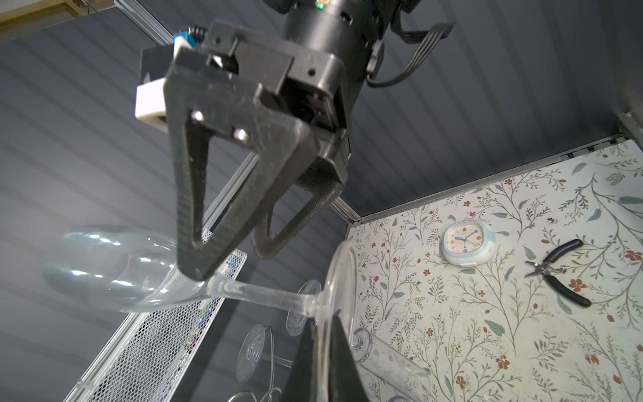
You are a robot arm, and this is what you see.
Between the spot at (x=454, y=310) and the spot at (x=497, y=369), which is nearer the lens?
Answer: spot at (x=497, y=369)
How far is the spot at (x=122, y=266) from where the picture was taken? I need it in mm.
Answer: 141
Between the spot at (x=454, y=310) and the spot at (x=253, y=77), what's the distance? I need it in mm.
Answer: 540
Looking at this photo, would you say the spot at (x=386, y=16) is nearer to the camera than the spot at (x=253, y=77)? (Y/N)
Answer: N
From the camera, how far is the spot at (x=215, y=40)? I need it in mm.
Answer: 105
